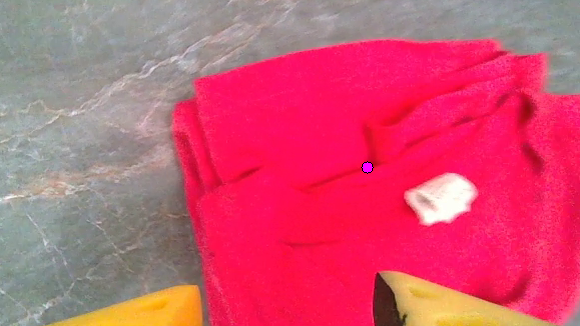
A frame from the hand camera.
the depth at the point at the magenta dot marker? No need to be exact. 7 inches
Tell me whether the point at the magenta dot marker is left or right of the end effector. right
